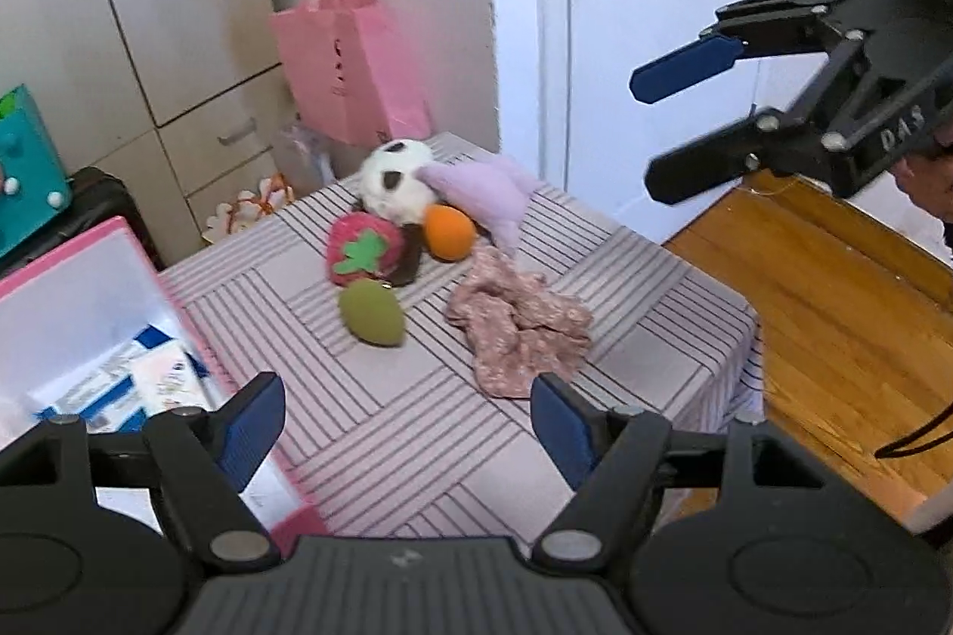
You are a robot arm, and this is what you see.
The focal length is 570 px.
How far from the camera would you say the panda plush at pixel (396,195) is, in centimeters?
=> 47.0
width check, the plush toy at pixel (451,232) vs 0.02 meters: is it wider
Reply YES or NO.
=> YES.
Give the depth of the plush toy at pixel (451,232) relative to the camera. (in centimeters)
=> 45.4
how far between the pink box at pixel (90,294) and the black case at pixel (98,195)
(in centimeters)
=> 59.1
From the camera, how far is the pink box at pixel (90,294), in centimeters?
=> 38.9
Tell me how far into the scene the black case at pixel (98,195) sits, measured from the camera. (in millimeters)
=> 887
